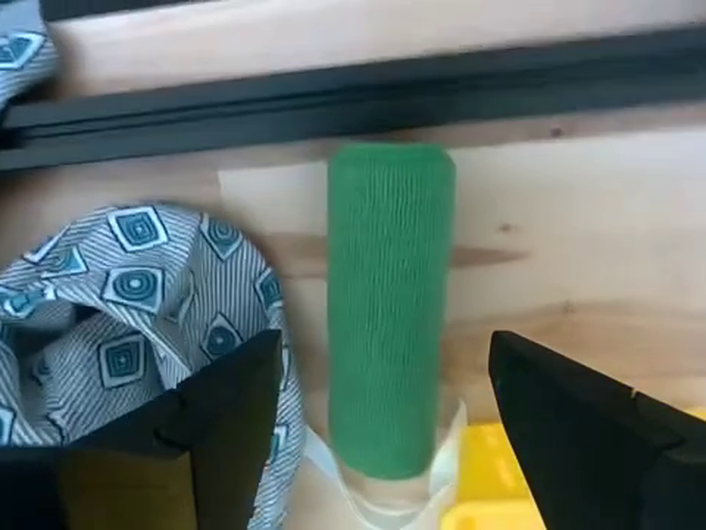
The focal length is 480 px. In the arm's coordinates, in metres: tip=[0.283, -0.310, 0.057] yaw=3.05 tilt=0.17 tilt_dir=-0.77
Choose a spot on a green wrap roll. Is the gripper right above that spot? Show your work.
Green wrap roll: at (387, 302)
Where the gripper would land: (392, 304)
Offset right in the picture ≈ -0.002 m
Offset up in the picture ≈ 0.001 m
Picture right, in the arm's axes = (cos(yaw), sin(yaw)) = (cos(3.05), sin(3.05)) = (-0.996, 0.091)
Picture up, in the arm's axes = (-sin(yaw), cos(yaw)) = (-0.091, -0.996)
Move = offset right × picture right + offset up × picture up = -0.002 × (-0.996, 0.091) + 0.001 × (-0.091, -0.996) = (0.002, -0.001) m
Target = tip + move = (0.283, -0.310) + (0.002, -0.001) = (0.285, -0.311) m
Distance to move = √(0.002² + (-0.001)²) = 0.002 m
Lined up (within 0.02 m)? 0.002 < 0.02, so yes
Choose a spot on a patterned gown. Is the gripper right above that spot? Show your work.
Patterned gown: at (90, 326)
Where the gripper would land: (392, 304)
Offset right in the picture ≈ -0.097 m
Offset up in the picture ≈ -0.011 m
Picture right, in the arm's axes = (cos(yaw), sin(yaw)) = (cos(3.05), sin(3.05)) = (-0.996, 0.091)
Picture up, in the arm's axes = (-sin(yaw), cos(yaw)) = (-0.091, -0.996)
Move = offset right × picture right + offset up × picture up = -0.097 × (-0.996, 0.091) + (-0.011) × (-0.091, -0.996) = (0.098, 0.002) m
Target = tip + move = (0.283, -0.310) + (0.098, 0.002) = (0.381, -0.308) m
Distance to move = √(0.098² + 0.002²) = 0.098 m
Lined up (within 0.02 m)? 0.098 ≥ 0.02, so no
